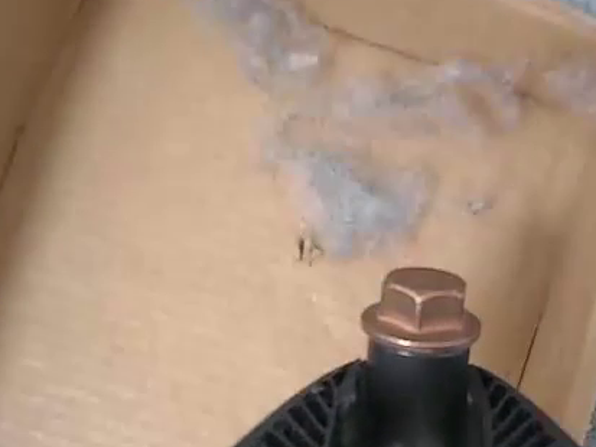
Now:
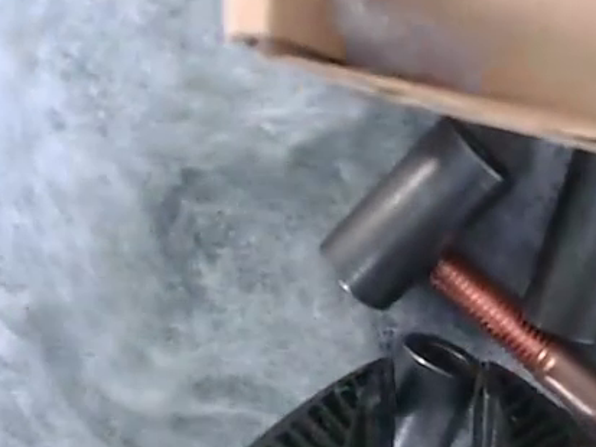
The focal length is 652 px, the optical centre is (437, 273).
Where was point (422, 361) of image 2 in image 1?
moved
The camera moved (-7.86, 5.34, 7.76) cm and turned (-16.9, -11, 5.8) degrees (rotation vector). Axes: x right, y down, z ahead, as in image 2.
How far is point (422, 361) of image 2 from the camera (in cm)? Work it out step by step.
Match in image 1: it moved, so can't triangulate
Depth ~ 12.6 cm
